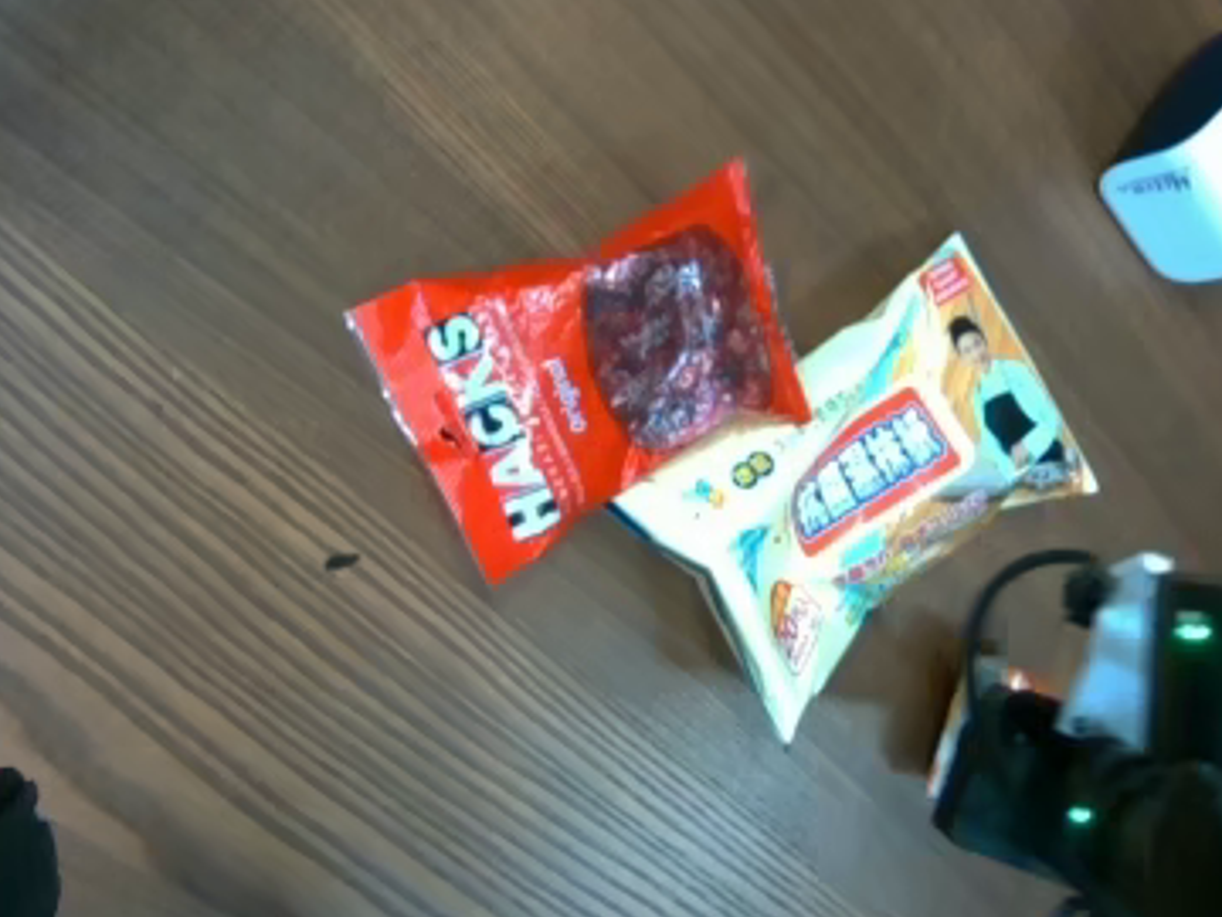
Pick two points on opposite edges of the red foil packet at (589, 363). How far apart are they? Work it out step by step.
Physical size ~ 15.4 cm
Edges: (419, 449), (768, 274)
Size in pixels = sqrt((768 - 419)**2 + (449 - 274)**2) = 390 px
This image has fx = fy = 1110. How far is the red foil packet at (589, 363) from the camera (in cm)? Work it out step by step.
Depth = focal length * physical size / size in pixels = 1110 * 15.4 / 390 = 43.8 cm
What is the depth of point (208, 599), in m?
0.39
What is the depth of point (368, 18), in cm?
39.8
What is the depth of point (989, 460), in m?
0.49
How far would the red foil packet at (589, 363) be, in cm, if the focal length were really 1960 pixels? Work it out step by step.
Depth = focal length * physical size / size in pixels = 1960 * 15.4 / 390 = 77.4 cm
